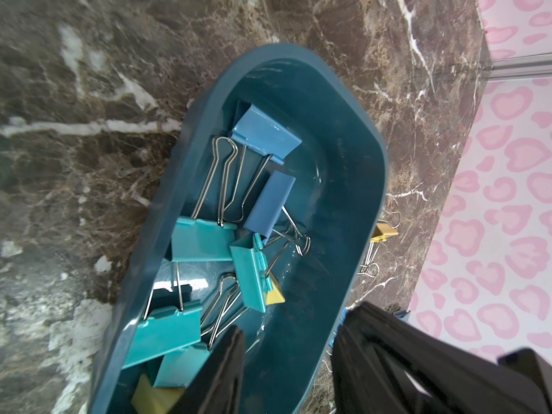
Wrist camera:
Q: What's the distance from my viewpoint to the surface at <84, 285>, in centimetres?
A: Depth: 13.8 cm.
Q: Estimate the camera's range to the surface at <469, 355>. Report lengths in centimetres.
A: The depth is 7.8 cm.
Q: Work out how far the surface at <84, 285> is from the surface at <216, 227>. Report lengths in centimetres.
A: approx 7.9 cm
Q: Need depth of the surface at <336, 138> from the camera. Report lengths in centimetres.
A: 17.9 cm or so.
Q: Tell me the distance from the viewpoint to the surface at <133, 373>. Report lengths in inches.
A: Roughly 6.5 in from the viewpoint.
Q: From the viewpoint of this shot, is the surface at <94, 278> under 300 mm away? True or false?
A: true
